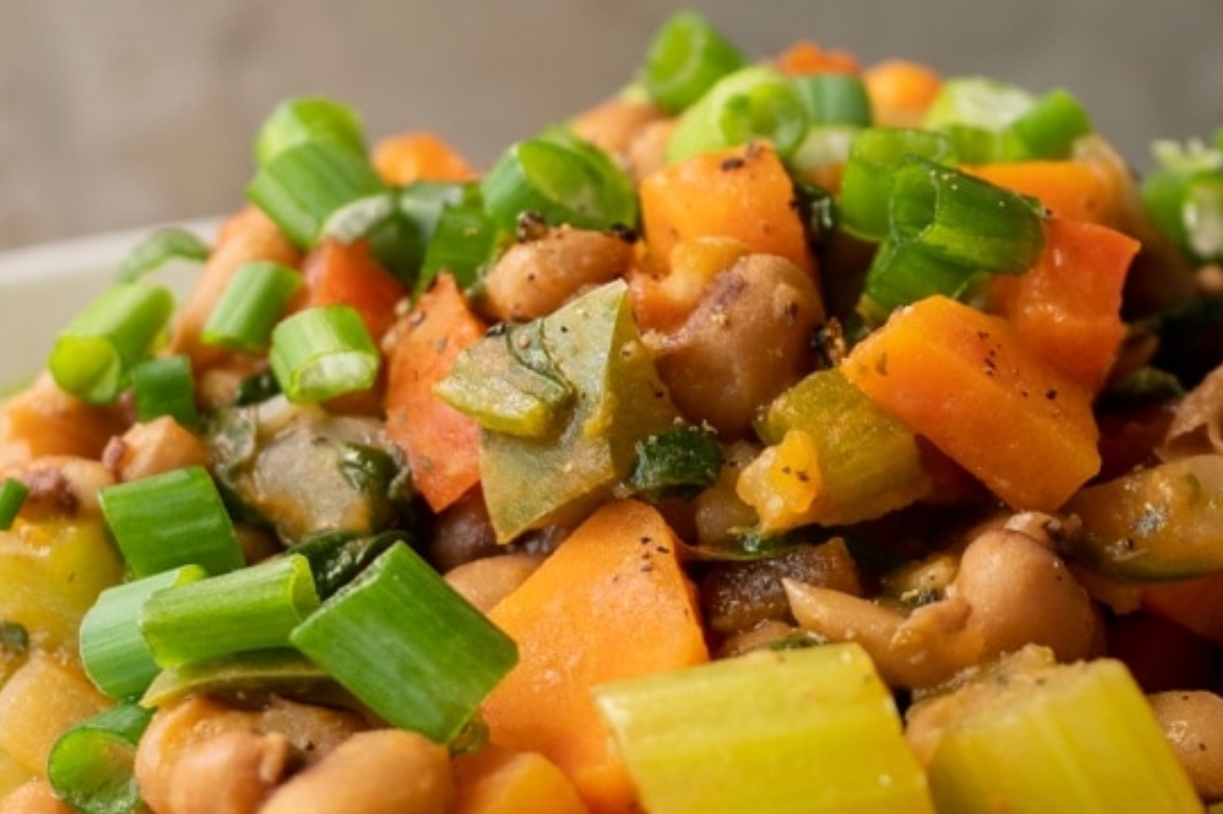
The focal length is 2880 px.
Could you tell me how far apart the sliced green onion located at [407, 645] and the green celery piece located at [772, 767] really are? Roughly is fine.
21 mm
